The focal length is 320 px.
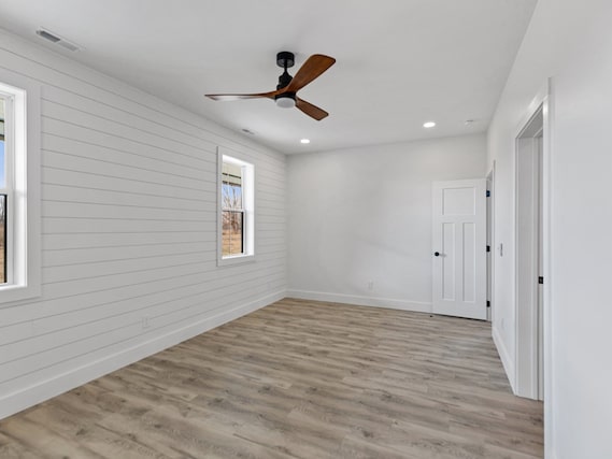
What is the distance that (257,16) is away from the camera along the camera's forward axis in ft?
7.19

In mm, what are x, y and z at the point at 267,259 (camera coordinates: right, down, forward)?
(-683, 528, 5662)

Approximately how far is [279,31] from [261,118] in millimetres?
1902

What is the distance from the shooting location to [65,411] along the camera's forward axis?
93.5 inches

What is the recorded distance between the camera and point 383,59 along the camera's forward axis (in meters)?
2.77

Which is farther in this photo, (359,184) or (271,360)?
(359,184)

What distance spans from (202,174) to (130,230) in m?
1.26

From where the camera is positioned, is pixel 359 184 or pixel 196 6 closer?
pixel 196 6

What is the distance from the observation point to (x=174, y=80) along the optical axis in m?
3.13

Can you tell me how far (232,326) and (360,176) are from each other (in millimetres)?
3271

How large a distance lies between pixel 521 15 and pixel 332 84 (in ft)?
5.16

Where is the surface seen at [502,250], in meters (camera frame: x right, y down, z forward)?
(1.94, 0.21, 3.23)

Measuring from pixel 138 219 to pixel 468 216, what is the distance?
14.6 ft

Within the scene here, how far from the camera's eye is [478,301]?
4810mm

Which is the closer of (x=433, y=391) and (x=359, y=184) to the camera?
(x=433, y=391)

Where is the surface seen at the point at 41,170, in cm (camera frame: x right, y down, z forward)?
(-207, -46, 250)

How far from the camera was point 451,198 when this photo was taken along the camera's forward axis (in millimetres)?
5024

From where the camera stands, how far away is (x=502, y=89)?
11.0 feet

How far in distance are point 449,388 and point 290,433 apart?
1.44m

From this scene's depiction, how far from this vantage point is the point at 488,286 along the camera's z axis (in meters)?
4.77

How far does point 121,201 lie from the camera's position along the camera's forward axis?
10.3 ft

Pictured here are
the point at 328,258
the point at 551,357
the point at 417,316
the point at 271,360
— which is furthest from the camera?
the point at 328,258

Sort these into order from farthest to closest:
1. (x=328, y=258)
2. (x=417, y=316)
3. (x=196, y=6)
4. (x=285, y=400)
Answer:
(x=328, y=258), (x=417, y=316), (x=285, y=400), (x=196, y=6)
